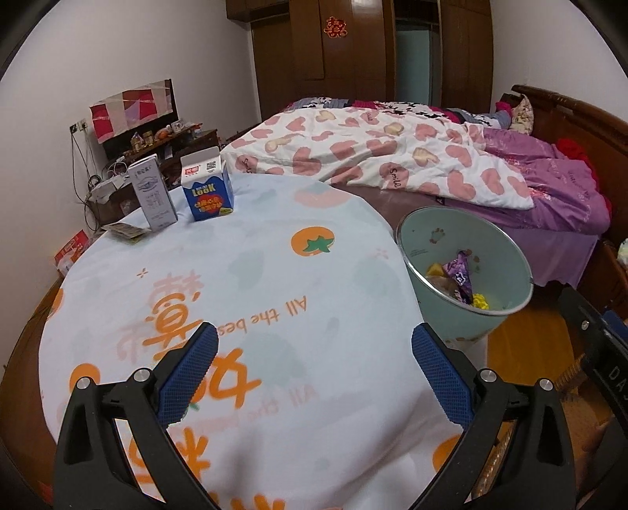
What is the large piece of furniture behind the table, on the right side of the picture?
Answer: It is a bed with a wooden headboard.
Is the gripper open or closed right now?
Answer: It is open.
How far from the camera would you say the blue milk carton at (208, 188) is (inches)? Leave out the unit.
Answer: 14.0
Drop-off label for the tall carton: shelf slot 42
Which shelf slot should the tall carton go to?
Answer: The tall carton should go to shelf slot 42.
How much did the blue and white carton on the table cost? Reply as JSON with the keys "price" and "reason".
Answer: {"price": null, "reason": "The photo can't show what the carton cost."}
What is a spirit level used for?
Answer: A spirit level is used to check whether a surface is perfectly horizontal or vertical.
